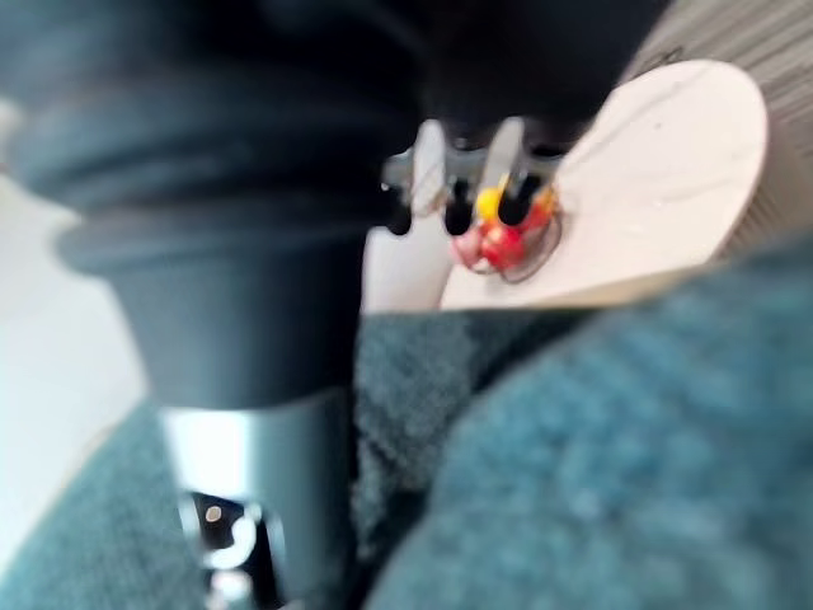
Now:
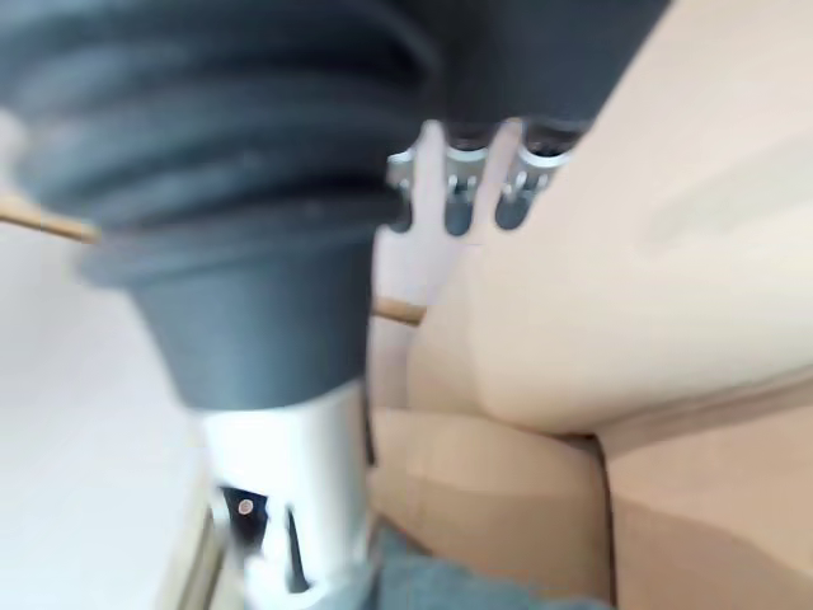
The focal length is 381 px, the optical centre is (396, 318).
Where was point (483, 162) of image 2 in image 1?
on the gripper
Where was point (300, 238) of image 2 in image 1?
on the gripper
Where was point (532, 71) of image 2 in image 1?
on the gripper
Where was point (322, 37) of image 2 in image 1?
on the gripper
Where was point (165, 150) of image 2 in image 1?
on the gripper
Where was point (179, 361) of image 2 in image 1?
on the gripper
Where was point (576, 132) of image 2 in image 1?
on the gripper
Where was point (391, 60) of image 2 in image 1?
on the gripper
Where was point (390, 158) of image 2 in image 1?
on the gripper
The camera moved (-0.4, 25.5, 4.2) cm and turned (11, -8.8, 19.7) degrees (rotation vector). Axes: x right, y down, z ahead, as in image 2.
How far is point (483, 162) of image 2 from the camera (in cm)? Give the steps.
In image 1: it moves with the camera, so can't triangulate
Estimated depth: about 12.8 cm
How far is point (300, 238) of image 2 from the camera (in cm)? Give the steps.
In image 1: it moves with the camera, so can't triangulate
Estimated depth: about 5.0 cm
